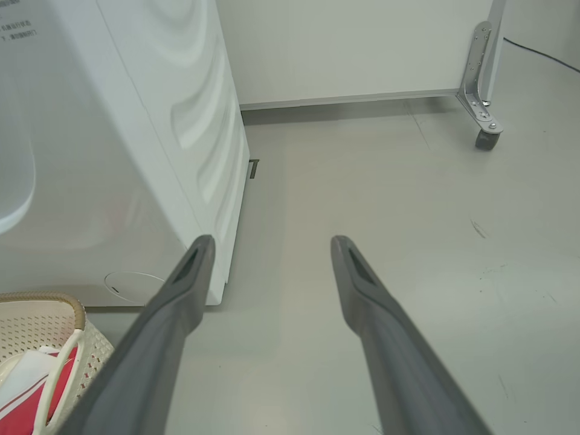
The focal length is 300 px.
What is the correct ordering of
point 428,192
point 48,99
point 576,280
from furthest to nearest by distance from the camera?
point 428,192
point 576,280
point 48,99

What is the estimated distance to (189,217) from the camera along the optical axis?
388mm

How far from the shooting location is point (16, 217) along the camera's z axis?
0.327 m

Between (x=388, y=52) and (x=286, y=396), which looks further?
(x=388, y=52)

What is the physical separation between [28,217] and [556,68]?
5.123 ft

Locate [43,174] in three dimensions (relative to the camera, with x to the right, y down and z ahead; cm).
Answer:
(-25.3, -4.6, 27.6)

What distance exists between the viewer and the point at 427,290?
506 mm

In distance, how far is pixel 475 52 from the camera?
82.7 cm

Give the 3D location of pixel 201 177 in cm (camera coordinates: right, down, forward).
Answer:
(-14.3, -6.3, 45.8)

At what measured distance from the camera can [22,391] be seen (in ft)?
1.130

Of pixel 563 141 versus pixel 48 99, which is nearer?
pixel 48 99

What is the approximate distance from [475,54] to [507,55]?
1.911ft

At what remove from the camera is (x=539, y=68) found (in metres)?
1.129

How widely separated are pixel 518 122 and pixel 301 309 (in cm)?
82.5

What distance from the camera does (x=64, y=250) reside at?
36.8 cm

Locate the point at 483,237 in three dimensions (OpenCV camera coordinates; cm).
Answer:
(35.9, 3.8, 58.4)

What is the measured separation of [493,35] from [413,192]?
47.5cm

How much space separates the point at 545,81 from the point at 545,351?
1011mm

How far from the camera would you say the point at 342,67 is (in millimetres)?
865

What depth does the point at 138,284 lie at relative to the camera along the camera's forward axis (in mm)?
432

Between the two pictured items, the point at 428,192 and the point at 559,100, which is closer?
the point at 428,192

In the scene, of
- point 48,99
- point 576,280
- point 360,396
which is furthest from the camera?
point 576,280

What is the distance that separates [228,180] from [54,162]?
362 mm
